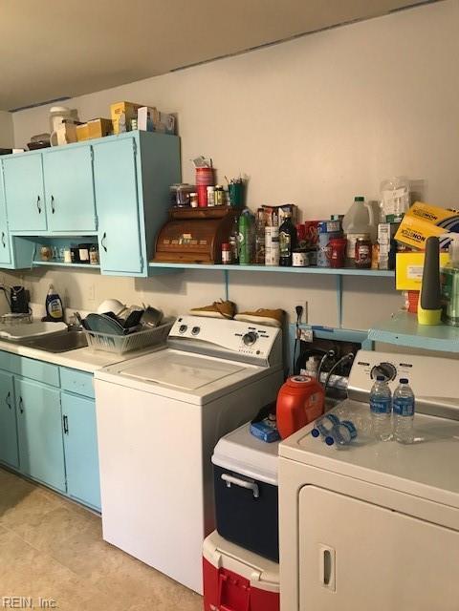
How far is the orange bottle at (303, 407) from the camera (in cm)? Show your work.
Edge pixels: (291, 376), (291, 435)
Real size ≈ 22.4 cm
Apparent size = 435 - 376 = 59 px
Focal length ≈ 520 px
Distance = focal length * real size / apparent size = 520 * 22.4 / 59 = 197.4 cm
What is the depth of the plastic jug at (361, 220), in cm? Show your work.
Edge pixels: (358, 196), (358, 235)
Real size ≈ 17.1 cm
Apparent size = 235 - 196 = 39 px
Distance = focal length * real size / apparent size = 520 * 17.1 / 39 = 228.0 cm
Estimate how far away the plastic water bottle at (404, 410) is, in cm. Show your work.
Edge pixels: (404, 377), (404, 443)
Real size ≈ 22.3 cm
Apparent size = 443 - 377 = 66 px
Distance = focal length * real size / apparent size = 520 * 22.3 / 66 = 175.7 cm
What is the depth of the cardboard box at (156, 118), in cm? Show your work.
Edge pixels: (137, 117), (177, 122)
Real size ≈ 21.4 cm
Apparent size = sqrt((177 - 137)^2 + (122 - 117)^2) = 40 px
Distance = focal length * real size / apparent size = 520 * 21.4 / 40 = 278.2 cm
